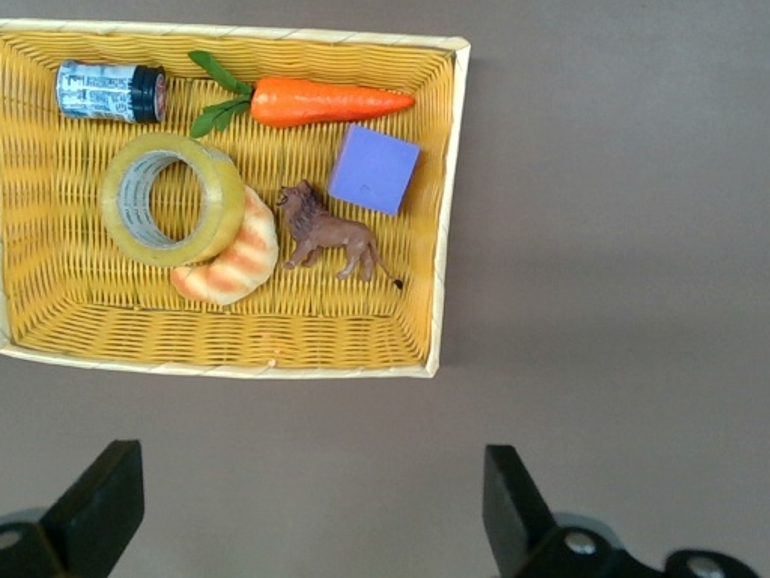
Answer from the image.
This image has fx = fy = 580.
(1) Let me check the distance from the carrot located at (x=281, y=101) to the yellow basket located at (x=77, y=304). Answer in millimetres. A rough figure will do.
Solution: 279 mm
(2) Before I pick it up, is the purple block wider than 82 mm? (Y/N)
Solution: N
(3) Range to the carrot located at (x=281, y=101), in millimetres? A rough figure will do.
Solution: 496 mm
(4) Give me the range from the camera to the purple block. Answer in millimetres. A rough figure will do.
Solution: 482 mm
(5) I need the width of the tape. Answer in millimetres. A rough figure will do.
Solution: 119 mm
